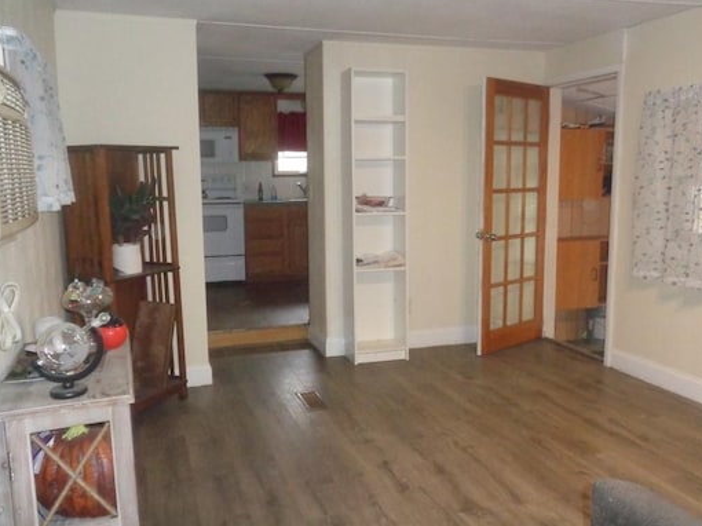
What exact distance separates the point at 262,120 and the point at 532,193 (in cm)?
366

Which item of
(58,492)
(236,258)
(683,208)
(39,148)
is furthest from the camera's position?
(236,258)

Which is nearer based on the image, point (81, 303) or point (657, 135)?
point (81, 303)

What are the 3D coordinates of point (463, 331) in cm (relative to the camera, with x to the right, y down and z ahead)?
(94, 57, 500)

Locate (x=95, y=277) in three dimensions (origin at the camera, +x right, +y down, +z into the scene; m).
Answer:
(-1.38, 0.08, 3.28)

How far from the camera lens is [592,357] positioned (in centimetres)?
450

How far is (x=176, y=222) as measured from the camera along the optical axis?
12.6 feet

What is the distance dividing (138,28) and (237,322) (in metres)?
2.56

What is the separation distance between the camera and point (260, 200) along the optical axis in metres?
7.40

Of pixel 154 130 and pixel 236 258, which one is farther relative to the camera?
pixel 236 258

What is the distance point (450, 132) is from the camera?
478 centimetres

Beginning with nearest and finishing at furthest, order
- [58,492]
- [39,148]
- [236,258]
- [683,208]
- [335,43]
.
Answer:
[58,492]
[39,148]
[683,208]
[335,43]
[236,258]

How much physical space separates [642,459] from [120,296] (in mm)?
2954

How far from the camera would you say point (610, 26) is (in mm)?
3969

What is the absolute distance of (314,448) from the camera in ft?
10.2

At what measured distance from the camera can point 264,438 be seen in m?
3.24

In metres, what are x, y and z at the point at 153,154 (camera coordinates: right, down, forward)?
(-1.22, -0.67, 3.72)

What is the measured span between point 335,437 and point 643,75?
9.90 feet

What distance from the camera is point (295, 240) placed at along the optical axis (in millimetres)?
7222

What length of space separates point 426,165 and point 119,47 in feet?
7.66

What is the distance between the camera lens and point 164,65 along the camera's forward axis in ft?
12.4

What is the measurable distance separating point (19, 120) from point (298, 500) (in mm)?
1834
